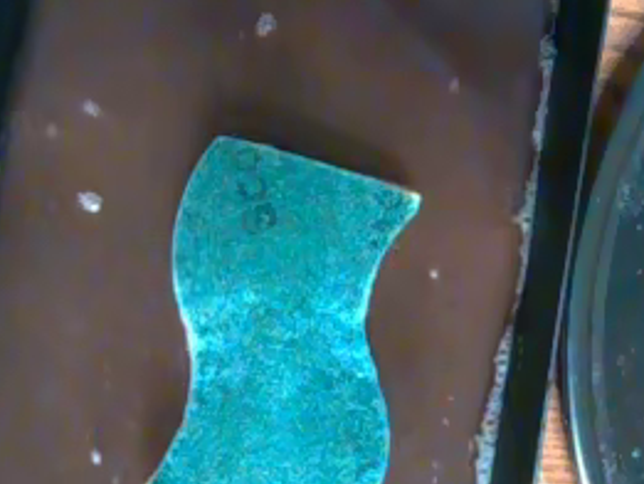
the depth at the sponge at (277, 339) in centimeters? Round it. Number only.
27
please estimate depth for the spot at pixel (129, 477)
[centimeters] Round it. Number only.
26
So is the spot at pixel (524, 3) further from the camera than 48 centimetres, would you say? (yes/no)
No
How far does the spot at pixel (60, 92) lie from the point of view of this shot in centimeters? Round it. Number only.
27
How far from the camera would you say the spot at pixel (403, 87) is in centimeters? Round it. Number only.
27
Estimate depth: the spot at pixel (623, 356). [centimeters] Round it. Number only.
27
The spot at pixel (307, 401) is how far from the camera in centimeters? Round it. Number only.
26
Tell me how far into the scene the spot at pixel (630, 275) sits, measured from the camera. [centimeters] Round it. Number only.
27
